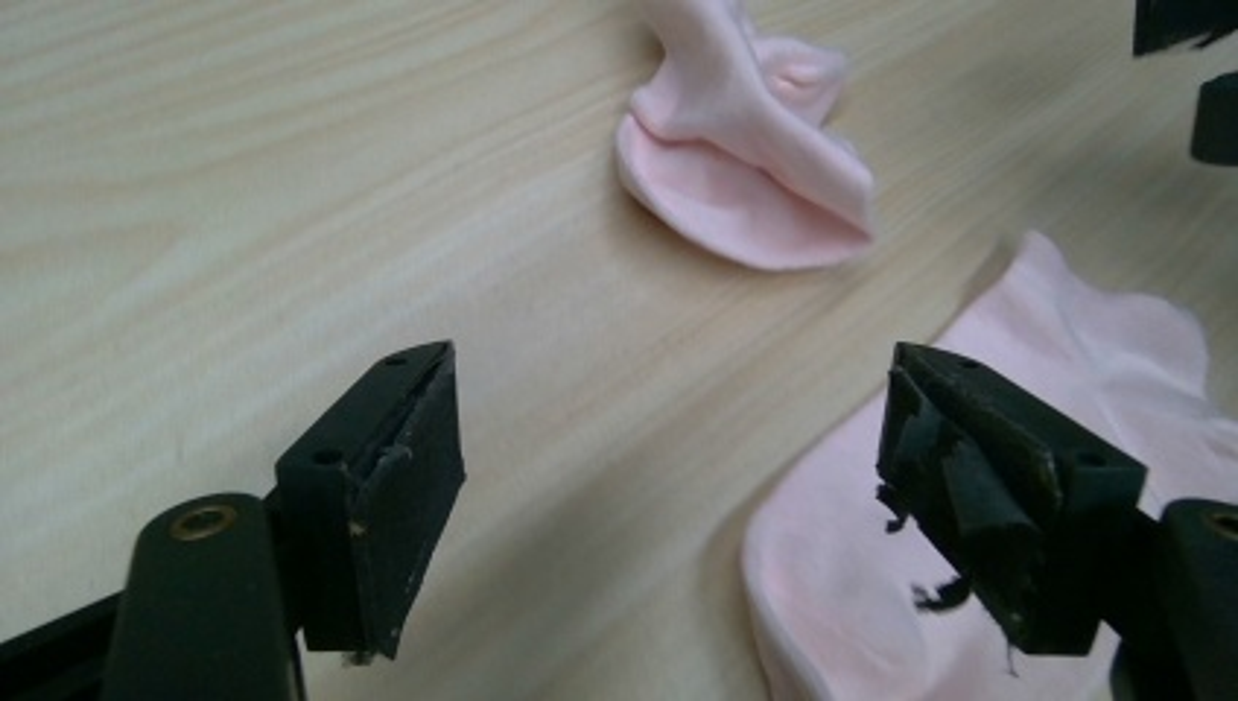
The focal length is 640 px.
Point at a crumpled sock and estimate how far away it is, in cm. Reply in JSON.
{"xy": [746, 162], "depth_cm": 16.8}
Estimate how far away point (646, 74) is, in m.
0.20
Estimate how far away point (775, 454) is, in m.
0.16
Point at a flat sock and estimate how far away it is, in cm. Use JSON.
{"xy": [1110, 357], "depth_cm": 18.7}
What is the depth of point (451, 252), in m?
0.16
